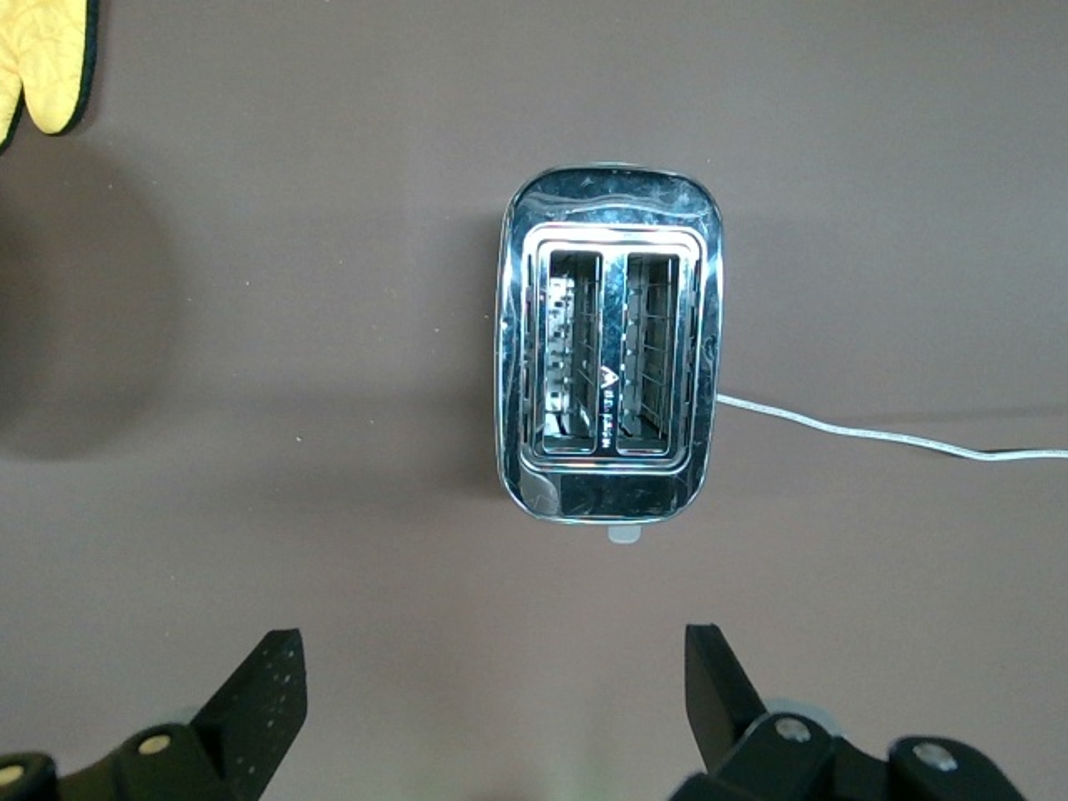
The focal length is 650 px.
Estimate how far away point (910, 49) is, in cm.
58.9
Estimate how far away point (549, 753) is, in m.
0.693
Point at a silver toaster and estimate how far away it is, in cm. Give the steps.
Position in the image: (609, 282)
Edges: (600, 523), (615, 166)
Size in pixels = √((615 − 600)² + (523 − 166)²) = 357 px
Actual size ≈ 24.6 cm
Distance from the camera = focal length × actual size ÷ size in pixels = 650 × 24.6 ÷ 357 = 44.8 cm
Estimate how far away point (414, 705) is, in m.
0.679
